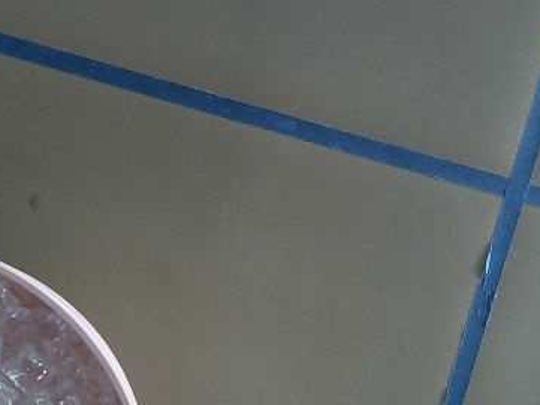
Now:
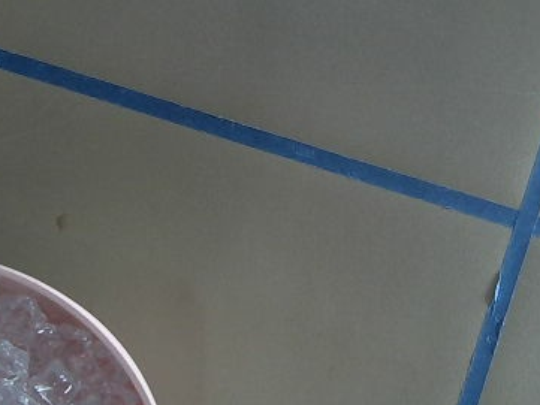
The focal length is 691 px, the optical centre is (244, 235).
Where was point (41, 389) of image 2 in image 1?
[13, 375]
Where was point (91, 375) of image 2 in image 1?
[66, 360]
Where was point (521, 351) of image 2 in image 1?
[514, 325]
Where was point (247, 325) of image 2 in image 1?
[229, 304]
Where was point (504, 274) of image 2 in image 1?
[495, 245]
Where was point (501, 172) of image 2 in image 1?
[490, 139]
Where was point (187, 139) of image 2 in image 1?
[162, 113]
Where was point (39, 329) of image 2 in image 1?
[11, 313]
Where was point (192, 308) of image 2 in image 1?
[172, 288]
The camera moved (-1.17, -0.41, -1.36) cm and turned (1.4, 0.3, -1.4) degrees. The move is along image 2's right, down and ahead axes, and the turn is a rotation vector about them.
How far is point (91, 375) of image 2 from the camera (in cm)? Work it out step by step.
In image 1: (66, 360)
Lens distortion: small
With the camera's turn undone = (66, 360) rotated by (-1.4, -0.3, 1.4) degrees = (58, 373)
Parallax in x = 58 − 91 = -33 px
Pixels from centre = 58 − 244 = -186 px
Depth = (focal length × move right − pixels from centre × move ahead) / parallax = (691 × (-1.17) − (-186) × (-1.36)) / (-33) = (-808.47 − 252.96) / (-33) = -1061.43 / (-33) = 32.2 cm
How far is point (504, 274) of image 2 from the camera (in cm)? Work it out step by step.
In image 1: (495, 245)
Lens distortion: small
With the camera's turn undone = (495, 245) rotated by (-1.4, -0.3, 1.4) degrees = (491, 268)
Parallax in x = 491 − 504 = -13 px
Pixels from centre = 491 − 244 = 247 px
Depth = (focal length × move right − pixels from centre × move ahead) / parallax = (691 × (-1.17) − 247 × (-1.36)) / (-13) = (-808.47 − (-335.92)) / (-13) = -472.55 / (-13) = 36.4 cm
